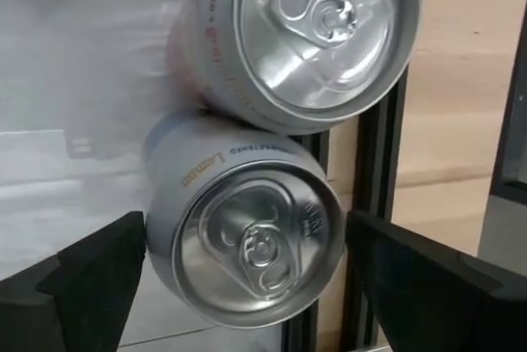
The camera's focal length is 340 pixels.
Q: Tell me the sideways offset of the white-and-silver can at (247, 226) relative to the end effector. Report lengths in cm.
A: 0.2 cm left.
